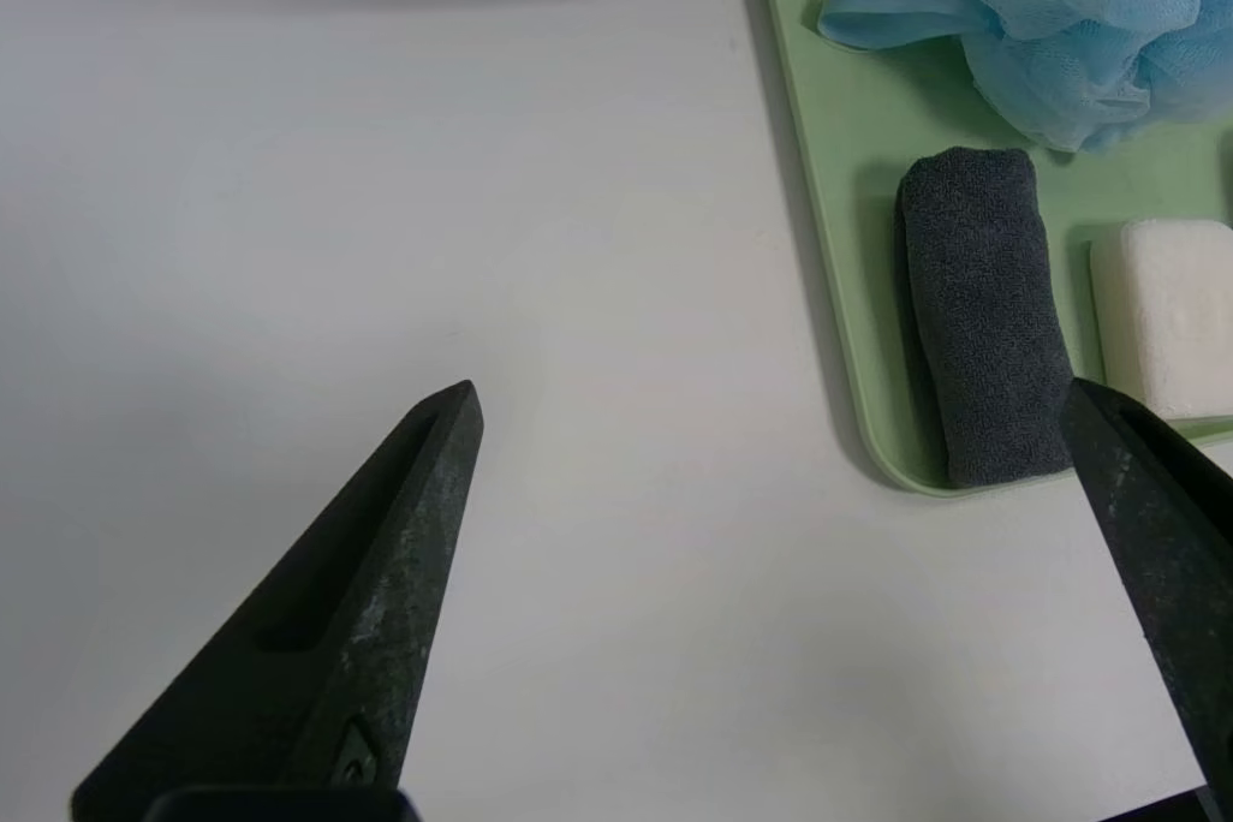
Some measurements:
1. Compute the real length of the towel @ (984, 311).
12.6 centimetres.
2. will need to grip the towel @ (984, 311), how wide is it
4.9 centimetres.
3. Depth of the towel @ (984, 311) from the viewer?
28.2 centimetres.
